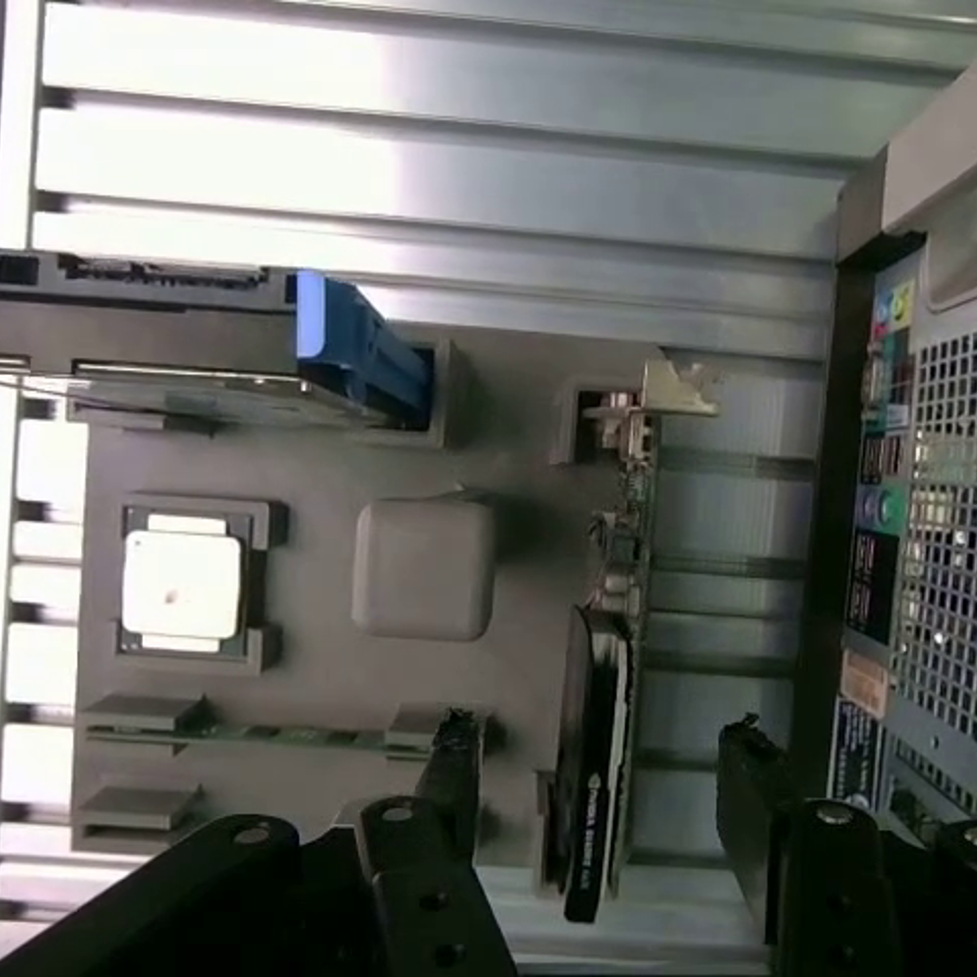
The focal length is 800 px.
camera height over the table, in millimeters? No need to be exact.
313
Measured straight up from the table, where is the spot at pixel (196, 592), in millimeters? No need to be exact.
20
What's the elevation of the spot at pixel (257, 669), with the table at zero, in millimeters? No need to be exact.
16
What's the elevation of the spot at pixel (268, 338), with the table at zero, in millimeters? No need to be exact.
156
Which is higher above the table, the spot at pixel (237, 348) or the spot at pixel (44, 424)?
spot at pixel (237, 348)
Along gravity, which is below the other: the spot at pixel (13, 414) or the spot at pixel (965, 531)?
spot at pixel (13, 414)
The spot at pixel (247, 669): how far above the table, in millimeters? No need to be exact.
16
